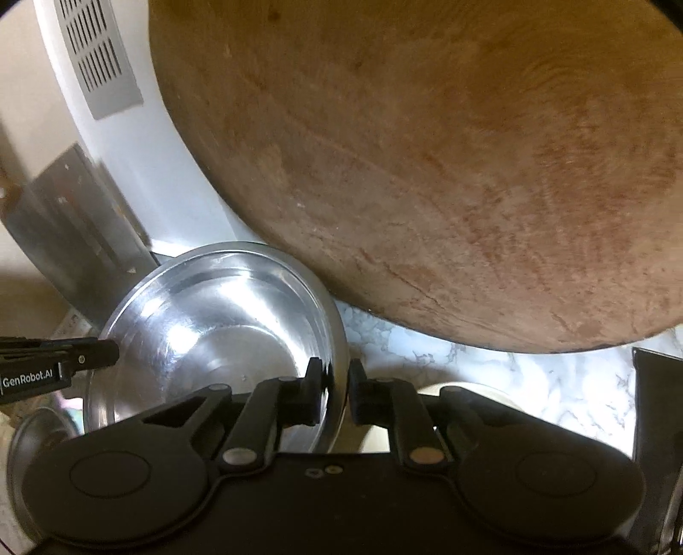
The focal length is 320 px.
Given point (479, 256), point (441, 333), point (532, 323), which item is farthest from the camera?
point (441, 333)

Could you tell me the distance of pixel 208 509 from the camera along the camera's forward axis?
4.0cm

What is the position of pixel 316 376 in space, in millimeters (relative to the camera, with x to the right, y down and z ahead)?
(-7, 31, 114)

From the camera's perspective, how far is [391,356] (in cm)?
24.4

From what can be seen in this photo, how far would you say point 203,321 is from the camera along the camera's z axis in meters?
0.21

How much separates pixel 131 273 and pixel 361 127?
0.841ft

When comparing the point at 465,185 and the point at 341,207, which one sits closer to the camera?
the point at 465,185

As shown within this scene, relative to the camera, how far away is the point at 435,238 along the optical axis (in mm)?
160

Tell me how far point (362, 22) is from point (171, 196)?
19.4 cm

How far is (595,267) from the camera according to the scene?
0.13 metres

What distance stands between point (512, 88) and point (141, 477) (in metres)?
0.15

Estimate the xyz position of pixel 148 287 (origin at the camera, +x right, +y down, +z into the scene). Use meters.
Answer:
(-0.130, -0.002, 0.194)

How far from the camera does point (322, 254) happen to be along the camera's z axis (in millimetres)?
200

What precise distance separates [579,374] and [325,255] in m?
0.23

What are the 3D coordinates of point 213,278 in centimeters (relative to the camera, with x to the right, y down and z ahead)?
(-8.2, -0.8, 20.2)

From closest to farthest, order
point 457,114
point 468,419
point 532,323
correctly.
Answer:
point 468,419 → point 457,114 → point 532,323

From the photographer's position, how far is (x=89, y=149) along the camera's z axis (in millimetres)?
193

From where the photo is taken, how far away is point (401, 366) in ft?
0.78

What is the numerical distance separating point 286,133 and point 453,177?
7.8cm

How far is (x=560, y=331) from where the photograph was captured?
0.18 metres

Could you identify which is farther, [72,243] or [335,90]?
[72,243]

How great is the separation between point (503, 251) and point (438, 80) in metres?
0.09

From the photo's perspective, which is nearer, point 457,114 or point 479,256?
point 457,114
